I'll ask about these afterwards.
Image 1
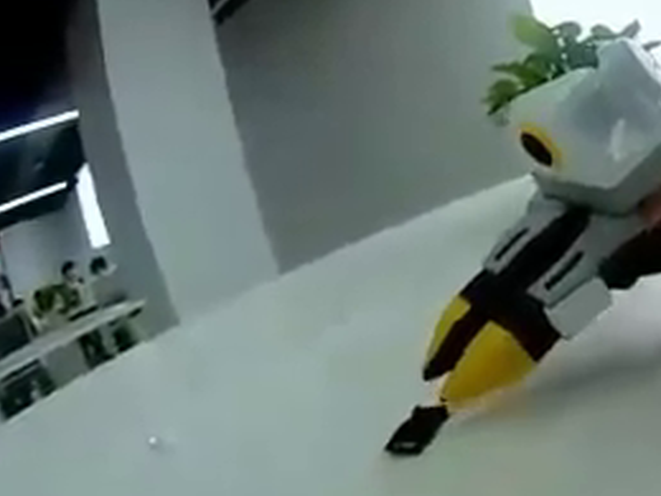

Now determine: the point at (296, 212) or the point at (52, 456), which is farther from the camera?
point at (296, 212)
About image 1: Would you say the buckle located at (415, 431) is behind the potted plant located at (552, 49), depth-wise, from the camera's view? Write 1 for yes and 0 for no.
0
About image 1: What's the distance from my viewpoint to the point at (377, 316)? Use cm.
54.8
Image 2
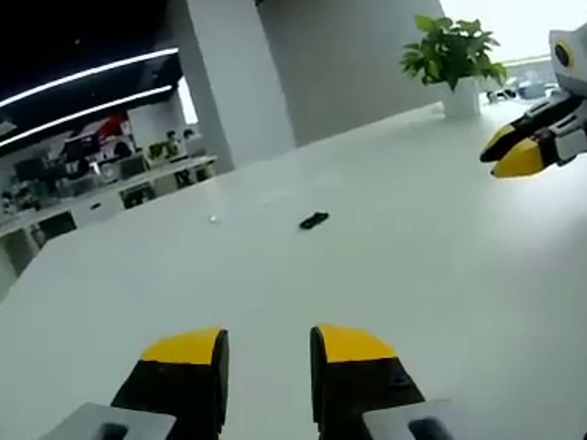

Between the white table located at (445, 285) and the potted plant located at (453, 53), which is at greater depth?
potted plant
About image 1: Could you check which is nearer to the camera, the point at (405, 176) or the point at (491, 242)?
point at (491, 242)
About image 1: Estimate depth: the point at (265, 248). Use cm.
324.6
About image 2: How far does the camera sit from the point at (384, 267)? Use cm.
28.2
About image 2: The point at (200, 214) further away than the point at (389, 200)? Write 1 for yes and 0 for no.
1
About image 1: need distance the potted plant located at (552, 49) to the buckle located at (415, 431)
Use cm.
89.5
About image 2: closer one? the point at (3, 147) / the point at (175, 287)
point at (175, 287)
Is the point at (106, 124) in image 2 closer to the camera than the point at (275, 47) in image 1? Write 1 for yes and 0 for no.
0
